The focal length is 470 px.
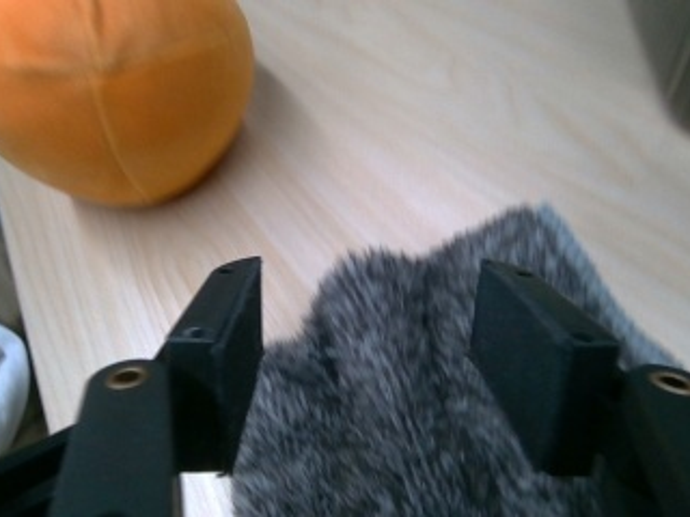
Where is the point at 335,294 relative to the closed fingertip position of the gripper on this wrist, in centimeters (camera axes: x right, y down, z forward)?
(-0.7, 0.7, 6.1)

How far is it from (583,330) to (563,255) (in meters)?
0.079

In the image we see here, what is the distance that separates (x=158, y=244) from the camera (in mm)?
212

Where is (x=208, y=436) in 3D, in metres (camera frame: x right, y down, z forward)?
(-0.021, 0.027, 0.070)

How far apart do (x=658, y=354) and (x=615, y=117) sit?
123 millimetres

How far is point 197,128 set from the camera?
0.601 ft

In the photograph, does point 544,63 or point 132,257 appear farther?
point 544,63

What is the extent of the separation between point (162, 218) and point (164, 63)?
0.081 metres

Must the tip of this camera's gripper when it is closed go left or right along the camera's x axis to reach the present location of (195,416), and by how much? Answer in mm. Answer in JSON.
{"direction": "left", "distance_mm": 26}

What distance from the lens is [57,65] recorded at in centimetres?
14.8

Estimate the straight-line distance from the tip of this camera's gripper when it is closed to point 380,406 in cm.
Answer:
4.9

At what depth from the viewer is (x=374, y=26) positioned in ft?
0.989

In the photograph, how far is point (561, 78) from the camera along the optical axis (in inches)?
9.63

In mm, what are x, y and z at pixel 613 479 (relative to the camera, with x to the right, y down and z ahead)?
(37, 31, 67)

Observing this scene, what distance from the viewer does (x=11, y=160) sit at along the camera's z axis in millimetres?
172

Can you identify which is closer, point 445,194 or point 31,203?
point 445,194

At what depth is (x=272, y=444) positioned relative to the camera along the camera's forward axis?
0.142 metres

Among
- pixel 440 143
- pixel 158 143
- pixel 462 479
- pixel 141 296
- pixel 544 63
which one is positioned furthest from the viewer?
pixel 544 63

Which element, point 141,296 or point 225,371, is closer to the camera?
point 225,371

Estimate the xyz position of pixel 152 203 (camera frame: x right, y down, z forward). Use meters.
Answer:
(-0.087, -0.025, 0.206)

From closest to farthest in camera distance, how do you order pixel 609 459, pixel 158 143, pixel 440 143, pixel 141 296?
pixel 609 459 → pixel 158 143 → pixel 141 296 → pixel 440 143

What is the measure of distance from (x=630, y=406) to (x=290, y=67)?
0.890 feet

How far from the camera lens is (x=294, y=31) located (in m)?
0.314

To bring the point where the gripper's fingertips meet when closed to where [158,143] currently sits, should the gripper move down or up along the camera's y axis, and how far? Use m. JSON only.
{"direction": "up", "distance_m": 0.050}

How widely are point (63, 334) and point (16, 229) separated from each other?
0.269 ft

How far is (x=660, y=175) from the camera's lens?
19.8 centimetres
